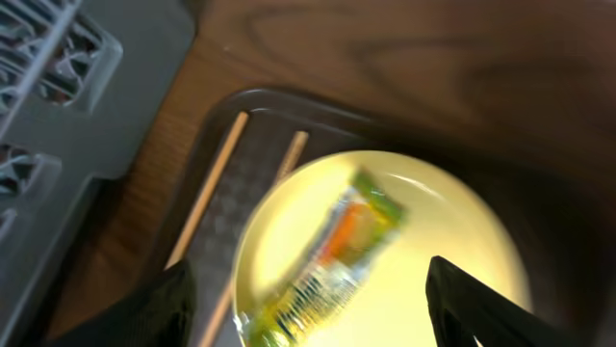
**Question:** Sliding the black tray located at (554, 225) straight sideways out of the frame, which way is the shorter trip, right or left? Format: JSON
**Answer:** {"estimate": "right"}

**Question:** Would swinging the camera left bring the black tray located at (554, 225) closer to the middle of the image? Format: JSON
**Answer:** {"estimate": "no"}

